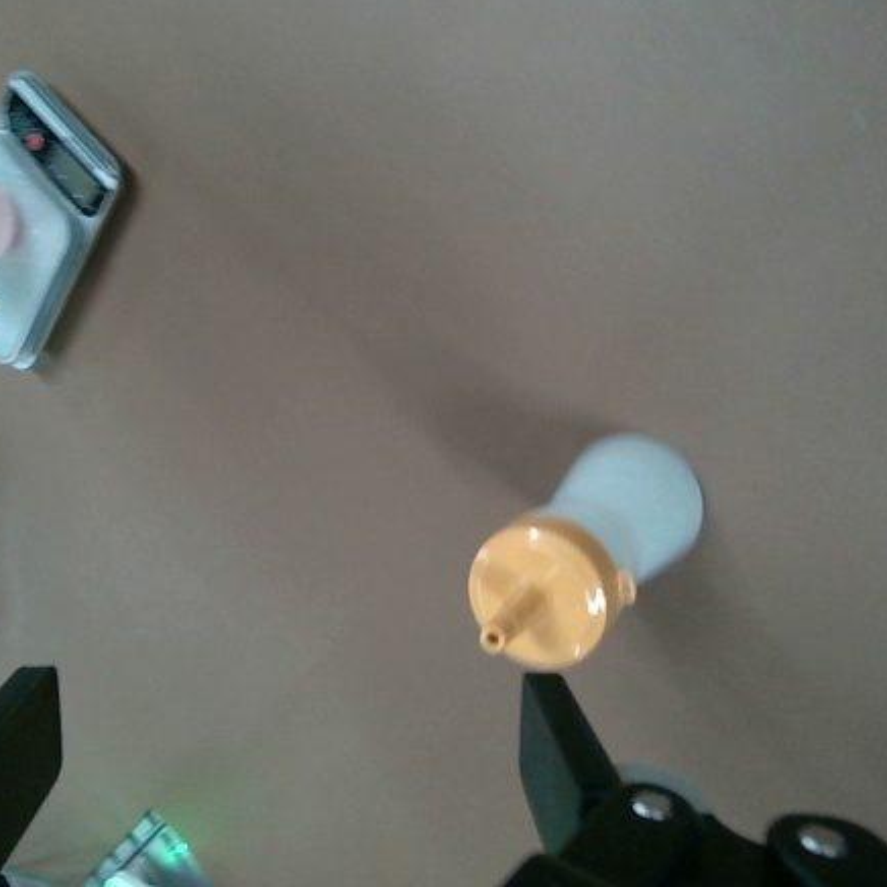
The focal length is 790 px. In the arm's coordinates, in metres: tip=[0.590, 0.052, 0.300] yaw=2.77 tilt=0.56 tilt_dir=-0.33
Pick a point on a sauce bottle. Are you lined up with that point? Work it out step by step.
Sauce bottle: at (597, 564)
Going straight down, the gripper lands at: (610, 454)
Offset right in the image: about 0.023 m
Offset up in the image: about -0.016 m
Image right, in the arm's axes = (cos(yaw), sin(yaw)) = (cos(2.77), sin(2.77)) = (-0.932, 0.363)
Image up, in the arm's axes = (-sin(yaw), cos(yaw)) = (-0.363, -0.932)
Move = offset right * image right + offset up * image up = 0.023 * (-0.932, 0.363) + (-0.016) * (-0.363, -0.932) = (-0.016, 0.023) m
Goal = tip + move = (0.590, 0.052) + (-0.016, 0.023) = (0.574, 0.075) m
Distance to move = sqrt((-0.016)^2 + 0.023^2) = 0.028 m
Lined up (within 0.02 m)? 0.028 >= 0.02, so no
